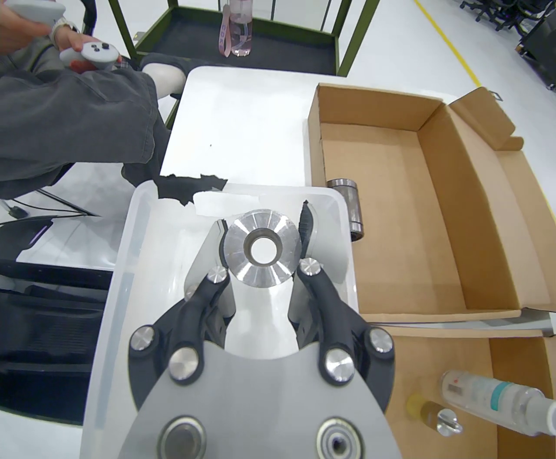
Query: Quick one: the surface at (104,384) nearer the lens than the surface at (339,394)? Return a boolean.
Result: false
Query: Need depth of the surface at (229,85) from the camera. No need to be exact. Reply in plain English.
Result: It's 0.38 m away.
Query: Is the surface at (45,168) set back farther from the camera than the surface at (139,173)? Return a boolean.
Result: false
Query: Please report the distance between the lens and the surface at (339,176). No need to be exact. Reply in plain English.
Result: Close to 0.32 m.
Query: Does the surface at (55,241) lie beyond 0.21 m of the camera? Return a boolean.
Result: true
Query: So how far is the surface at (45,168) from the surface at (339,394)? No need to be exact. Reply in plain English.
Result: About 0.45 m, straight-line.
